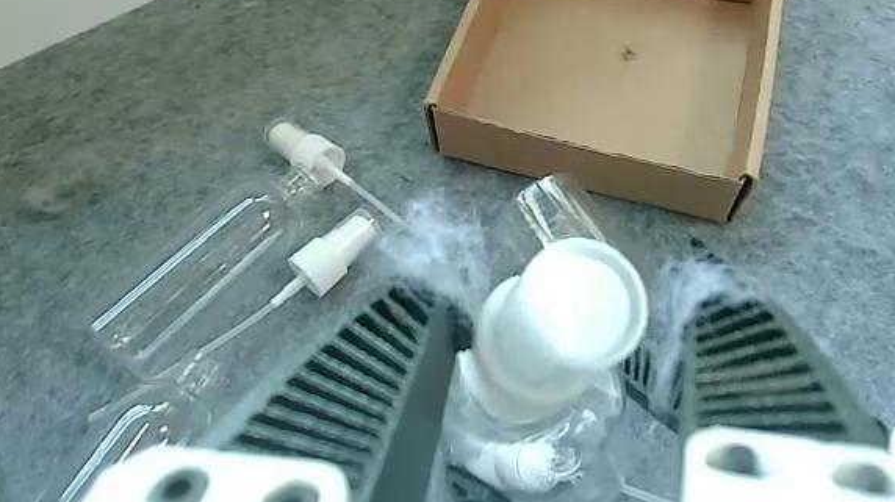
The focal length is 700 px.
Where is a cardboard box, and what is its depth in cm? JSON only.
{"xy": [620, 75], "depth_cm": 38.9}
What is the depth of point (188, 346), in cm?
31.8
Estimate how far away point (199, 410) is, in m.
0.302
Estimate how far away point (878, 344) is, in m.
0.298
